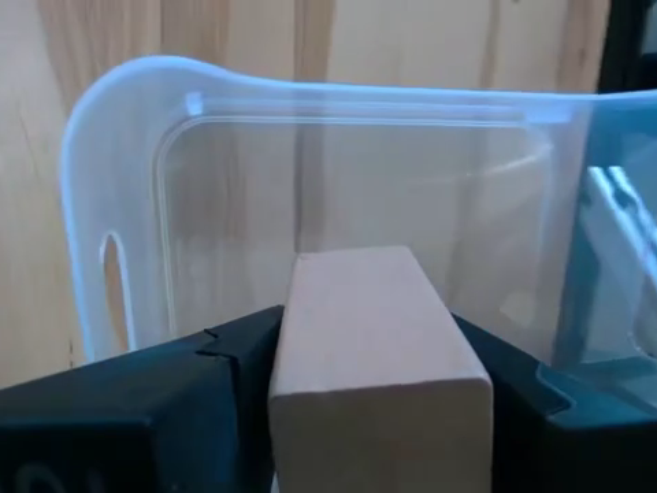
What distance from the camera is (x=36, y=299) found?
0.546 feet

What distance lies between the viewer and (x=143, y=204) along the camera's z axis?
0.168 metres

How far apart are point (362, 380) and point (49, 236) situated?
0.490 feet

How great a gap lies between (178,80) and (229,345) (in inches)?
4.87

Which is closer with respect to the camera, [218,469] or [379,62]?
[218,469]

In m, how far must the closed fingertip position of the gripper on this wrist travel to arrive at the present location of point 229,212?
0.089

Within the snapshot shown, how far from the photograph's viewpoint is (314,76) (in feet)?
0.569

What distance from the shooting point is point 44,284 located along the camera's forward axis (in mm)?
166

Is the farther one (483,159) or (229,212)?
(483,159)

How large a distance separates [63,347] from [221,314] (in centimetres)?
6.3

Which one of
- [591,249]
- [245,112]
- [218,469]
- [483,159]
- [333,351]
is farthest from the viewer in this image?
[591,249]

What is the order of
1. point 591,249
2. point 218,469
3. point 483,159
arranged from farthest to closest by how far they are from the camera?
point 591,249 > point 483,159 > point 218,469

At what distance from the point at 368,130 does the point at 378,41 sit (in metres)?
0.035

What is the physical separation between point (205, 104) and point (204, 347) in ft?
0.394

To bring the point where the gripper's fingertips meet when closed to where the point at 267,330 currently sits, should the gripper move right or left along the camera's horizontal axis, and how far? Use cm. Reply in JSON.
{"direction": "left", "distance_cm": 1.9}

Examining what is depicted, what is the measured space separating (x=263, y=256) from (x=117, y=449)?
15.2cm

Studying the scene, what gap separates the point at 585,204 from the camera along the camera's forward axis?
0.222m

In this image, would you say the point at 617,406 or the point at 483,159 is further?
the point at 483,159

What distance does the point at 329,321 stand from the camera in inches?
3.18

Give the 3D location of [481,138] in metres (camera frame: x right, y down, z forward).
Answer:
(0.068, -0.048, 0.199)

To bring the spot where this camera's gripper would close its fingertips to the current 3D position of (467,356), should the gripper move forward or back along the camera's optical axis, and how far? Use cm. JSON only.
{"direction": "back", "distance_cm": 4.2}

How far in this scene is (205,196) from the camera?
17.3 centimetres

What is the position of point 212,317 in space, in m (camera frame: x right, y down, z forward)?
(-0.049, 0.030, 0.186)

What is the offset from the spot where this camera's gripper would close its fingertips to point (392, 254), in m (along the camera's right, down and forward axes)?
(0.008, -0.018, 0.001)

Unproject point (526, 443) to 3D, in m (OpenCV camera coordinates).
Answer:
(0.026, 0.026, 0.059)

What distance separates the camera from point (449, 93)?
190mm

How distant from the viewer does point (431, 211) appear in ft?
0.661
